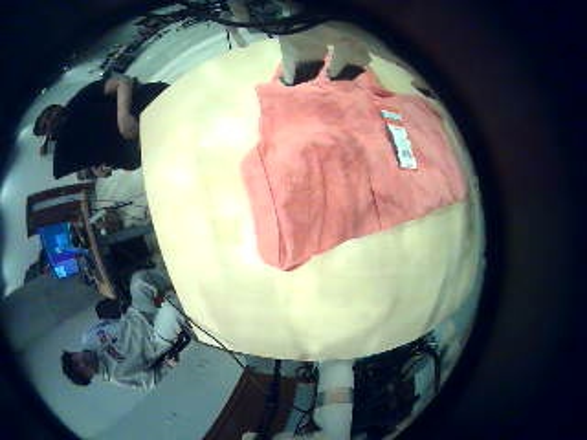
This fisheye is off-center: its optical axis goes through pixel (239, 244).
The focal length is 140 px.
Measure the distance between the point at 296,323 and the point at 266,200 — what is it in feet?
0.785

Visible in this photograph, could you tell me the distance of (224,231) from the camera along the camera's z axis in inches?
9.53

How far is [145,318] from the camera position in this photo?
0.827 m

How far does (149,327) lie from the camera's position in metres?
0.799

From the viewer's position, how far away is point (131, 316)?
0.794 meters

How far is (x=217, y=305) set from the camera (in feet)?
1.004

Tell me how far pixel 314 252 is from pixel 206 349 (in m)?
2.134

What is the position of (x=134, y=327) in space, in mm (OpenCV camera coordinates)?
(-758, 602, 732)

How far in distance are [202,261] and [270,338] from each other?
236 mm

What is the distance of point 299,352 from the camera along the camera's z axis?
25.5 cm

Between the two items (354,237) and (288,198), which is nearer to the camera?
(288,198)

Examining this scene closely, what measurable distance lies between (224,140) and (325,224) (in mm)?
203

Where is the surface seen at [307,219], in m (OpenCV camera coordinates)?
(0.071, -0.027, 0.135)

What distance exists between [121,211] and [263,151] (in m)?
2.513

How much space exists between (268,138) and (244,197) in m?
0.093

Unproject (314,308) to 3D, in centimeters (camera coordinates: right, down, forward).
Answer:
(13.5, 11.7, 21.4)

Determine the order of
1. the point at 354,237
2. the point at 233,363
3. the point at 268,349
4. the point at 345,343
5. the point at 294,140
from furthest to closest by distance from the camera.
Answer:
1. the point at 233,363
2. the point at 268,349
3. the point at 345,343
4. the point at 354,237
5. the point at 294,140

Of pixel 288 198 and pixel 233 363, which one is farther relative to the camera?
pixel 233 363

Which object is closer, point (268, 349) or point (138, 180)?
point (268, 349)

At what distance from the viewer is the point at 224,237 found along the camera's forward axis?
0.805 feet

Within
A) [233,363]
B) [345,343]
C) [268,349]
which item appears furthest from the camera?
[233,363]

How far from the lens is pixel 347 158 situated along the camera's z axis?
11.5 centimetres

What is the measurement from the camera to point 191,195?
24.9 centimetres
